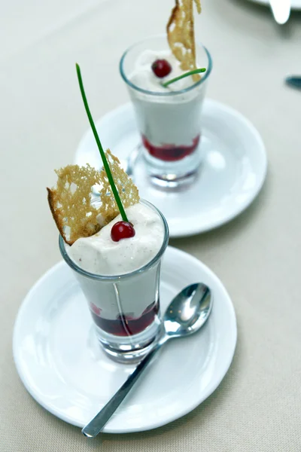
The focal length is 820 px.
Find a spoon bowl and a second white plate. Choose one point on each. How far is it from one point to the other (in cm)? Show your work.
Spoon bowl: pixel (187, 311), depth ≈ 45.9 cm
Second white plate: pixel (95, 375), depth ≈ 44.3 cm
Gap across the image ≈ 6.1 cm
Depth gap = 45.9 − 44.3 = 1.6 cm
Distance = √(gap across the image² + depth gap²) = √(6.1² + 1.6²) = 6.3 cm
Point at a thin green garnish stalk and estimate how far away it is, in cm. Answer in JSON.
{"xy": [100, 148], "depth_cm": 38.3}
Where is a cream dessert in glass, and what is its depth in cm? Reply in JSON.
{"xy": [113, 250], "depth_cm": 40.2}
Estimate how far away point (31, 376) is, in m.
0.434
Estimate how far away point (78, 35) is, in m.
0.662
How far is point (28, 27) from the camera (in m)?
0.683
